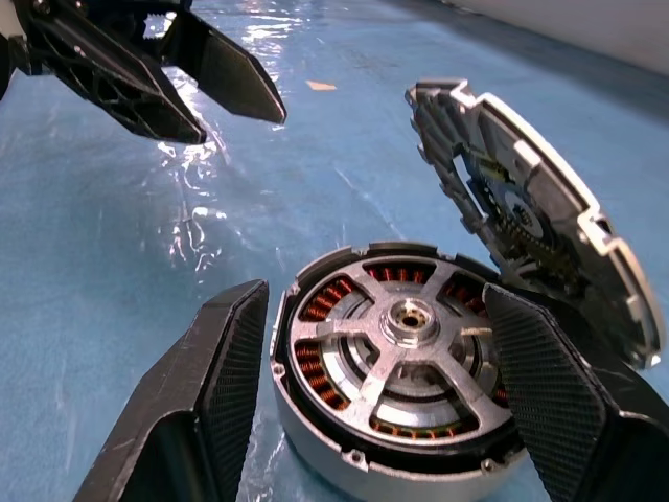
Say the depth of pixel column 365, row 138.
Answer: 355 mm from the camera.
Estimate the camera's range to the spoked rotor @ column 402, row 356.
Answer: That's 124 mm.
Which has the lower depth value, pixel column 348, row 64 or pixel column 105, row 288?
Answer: Going with pixel column 105, row 288.
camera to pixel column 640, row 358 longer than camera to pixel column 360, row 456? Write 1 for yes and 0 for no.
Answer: 0
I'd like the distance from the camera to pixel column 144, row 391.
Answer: Estimated at 65 mm.
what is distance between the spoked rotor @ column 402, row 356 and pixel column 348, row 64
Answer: About 461 mm.
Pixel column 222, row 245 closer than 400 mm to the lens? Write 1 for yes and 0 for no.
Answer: 1
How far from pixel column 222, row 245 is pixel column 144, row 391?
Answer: They're about 180 mm apart.
